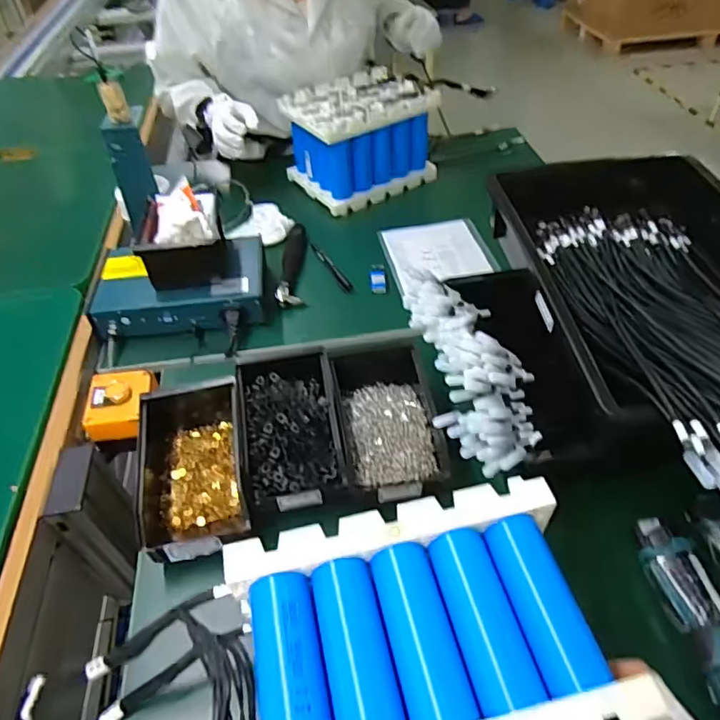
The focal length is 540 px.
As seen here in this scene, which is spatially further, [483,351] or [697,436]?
[483,351]

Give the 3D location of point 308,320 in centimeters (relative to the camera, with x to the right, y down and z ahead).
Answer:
(-7.4, -5.8, 79.3)

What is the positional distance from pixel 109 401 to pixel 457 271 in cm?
52.7

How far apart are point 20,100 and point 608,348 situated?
181.9 centimetres

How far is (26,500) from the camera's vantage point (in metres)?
0.556

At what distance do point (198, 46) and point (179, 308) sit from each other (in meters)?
0.524

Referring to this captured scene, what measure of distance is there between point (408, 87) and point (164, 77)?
465 mm

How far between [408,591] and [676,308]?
417mm

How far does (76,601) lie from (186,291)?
404 millimetres

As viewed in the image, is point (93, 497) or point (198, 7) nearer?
point (93, 497)

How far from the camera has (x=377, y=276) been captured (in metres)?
0.832

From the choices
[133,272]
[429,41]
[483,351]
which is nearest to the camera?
[483,351]

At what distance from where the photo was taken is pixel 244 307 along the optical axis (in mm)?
752

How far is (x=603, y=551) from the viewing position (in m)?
0.519

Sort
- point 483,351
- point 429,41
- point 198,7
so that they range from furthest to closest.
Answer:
1. point 429,41
2. point 198,7
3. point 483,351

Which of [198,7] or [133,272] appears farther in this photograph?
[198,7]

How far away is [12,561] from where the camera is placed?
0.506 metres

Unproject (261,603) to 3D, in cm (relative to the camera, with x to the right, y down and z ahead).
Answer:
(-6.5, 16.1, 36.0)

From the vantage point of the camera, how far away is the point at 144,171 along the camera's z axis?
0.824 m

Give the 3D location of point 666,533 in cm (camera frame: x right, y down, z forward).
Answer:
(28.8, 16.3, 50.9)

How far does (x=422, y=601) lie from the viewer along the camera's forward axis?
359mm

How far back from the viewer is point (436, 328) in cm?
59.1

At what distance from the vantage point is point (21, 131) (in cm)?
165.7
